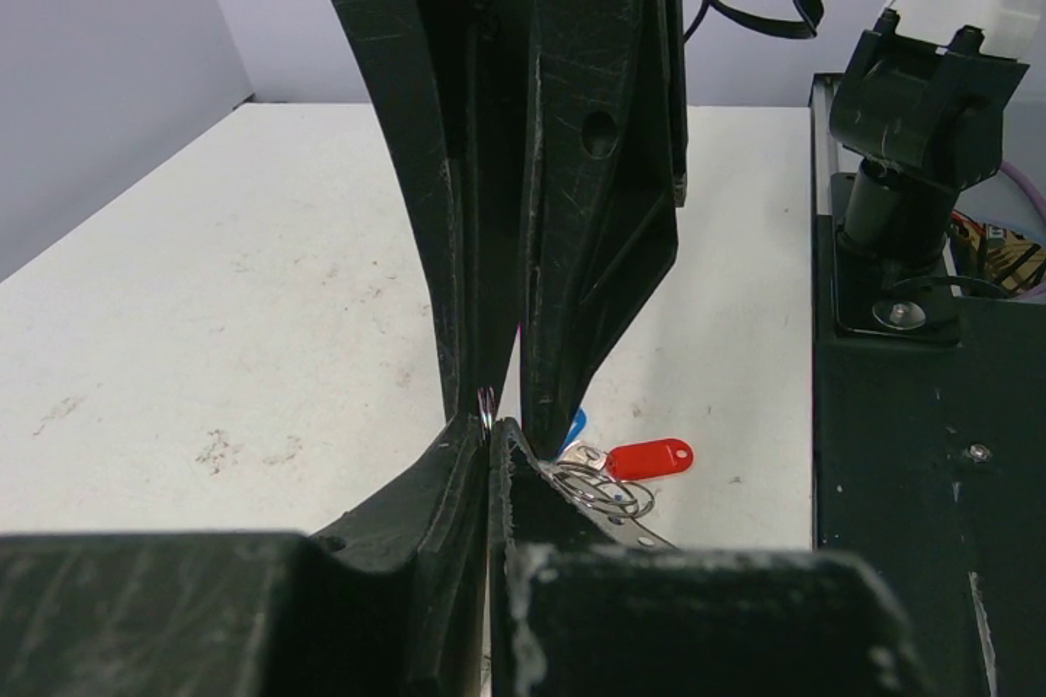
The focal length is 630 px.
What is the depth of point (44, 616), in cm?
3.1
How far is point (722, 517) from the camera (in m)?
0.323
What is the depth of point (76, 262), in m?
0.591
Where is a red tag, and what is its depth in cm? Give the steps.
Pixel: (655, 458)
Endpoints: (606, 466), (692, 453)
Size in pixels = sqrt((692 - 606)**2 + (466 - 453)**2) = 87 px
Actual size ~ 4.9 cm
Distance from the camera = focal length * actual size / size in pixels = 630 * 4.9 / 87 = 35.5 cm
